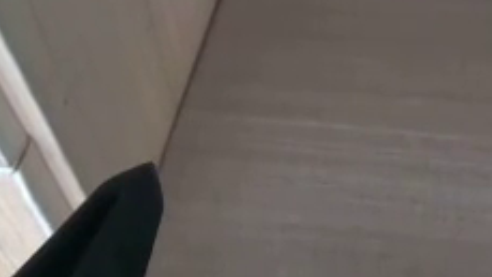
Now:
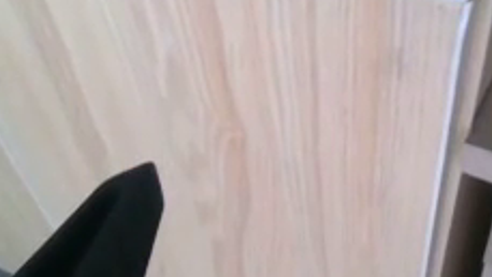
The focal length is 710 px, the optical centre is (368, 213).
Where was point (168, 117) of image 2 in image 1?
out of view
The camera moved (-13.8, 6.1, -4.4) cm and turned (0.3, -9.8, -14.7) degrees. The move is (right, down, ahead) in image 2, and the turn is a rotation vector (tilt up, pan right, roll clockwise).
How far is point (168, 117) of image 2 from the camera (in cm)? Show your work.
Same point in image 1: out of view, so can't triangulate
Depth by eye ≈ 54.4 cm
